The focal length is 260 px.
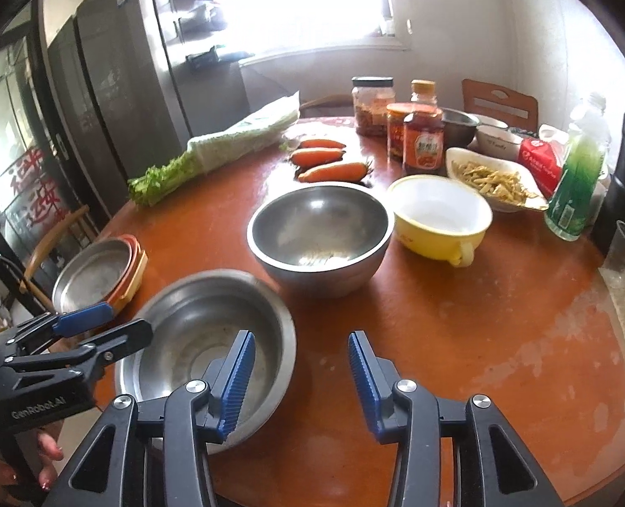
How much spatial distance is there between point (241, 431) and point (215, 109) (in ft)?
4.170

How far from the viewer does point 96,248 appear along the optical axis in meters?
0.274

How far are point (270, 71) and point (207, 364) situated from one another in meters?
1.477

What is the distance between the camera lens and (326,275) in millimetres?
164

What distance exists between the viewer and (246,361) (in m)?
0.100

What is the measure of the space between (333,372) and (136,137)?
1.213 metres

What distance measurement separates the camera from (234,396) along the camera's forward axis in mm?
78

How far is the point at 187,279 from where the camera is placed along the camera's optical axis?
0.661 feet

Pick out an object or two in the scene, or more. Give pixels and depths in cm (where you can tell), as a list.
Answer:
- sauce bottle (423, 131): 30.8 cm
- green bottle (576, 181)
- yellow bowl (440, 217): 26.8 cm
- refrigerator (113, 94)
- deeper steel bowl (321, 235): 23.3 cm

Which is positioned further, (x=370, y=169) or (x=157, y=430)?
(x=370, y=169)

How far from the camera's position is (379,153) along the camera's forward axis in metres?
0.451

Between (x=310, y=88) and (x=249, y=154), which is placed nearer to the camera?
(x=249, y=154)

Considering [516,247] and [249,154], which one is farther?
[249,154]

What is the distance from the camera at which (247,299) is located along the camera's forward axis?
0.635 feet

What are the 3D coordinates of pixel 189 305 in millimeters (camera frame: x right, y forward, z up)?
(-107, 203, -44)

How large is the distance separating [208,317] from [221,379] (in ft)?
0.460

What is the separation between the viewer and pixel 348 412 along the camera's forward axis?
149 millimetres

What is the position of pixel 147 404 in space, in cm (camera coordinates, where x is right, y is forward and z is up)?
(-5.7, 6.4, -5.1)
